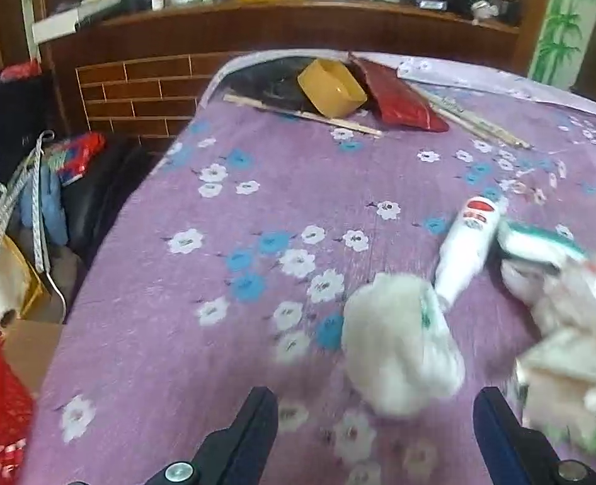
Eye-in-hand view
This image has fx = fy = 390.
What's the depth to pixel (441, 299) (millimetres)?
It's 211 mm away.
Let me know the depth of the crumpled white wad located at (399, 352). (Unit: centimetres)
15.3 cm.
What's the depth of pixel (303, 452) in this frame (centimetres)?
Looks like 16.1 cm.
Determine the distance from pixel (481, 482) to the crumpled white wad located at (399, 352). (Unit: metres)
Roughly 0.079 m in a straight line.
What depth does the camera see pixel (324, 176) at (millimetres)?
Around 325 mm.
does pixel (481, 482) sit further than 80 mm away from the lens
yes
